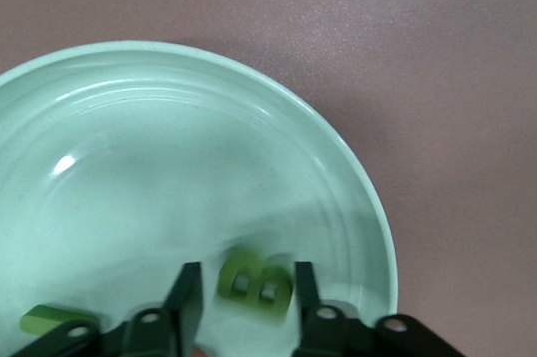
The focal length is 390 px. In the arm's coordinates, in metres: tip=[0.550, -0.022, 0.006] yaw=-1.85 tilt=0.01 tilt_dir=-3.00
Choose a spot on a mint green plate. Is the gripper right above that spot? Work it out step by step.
Mint green plate: pixel (115, 162)
Spot straight below the gripper: (247, 282)
Error right in the picture ≈ -0.054 m
Error up in the picture ≈ 0.052 m
Picture right, in the arm's axes = (cos(yaw), sin(yaw)) = (cos(-1.85), sin(-1.85)) = (-0.276, -0.961)
Picture up, in the arm's axes = (-sin(yaw), cos(yaw)) = (0.961, -0.276)
Move = error right × picture right + error up × picture up = -0.054 × (-0.276, -0.961) + 0.052 × (0.961, -0.276) = (0.065, 0.038) m
Target = tip + move = (0.550, -0.022) + (0.065, 0.038) = (0.615, 0.016) m
Distance to move = √(0.065² + 0.038²) = 0.075 m
Lined up (within 0.02 m)? 0.075 ≥ 0.02, so no
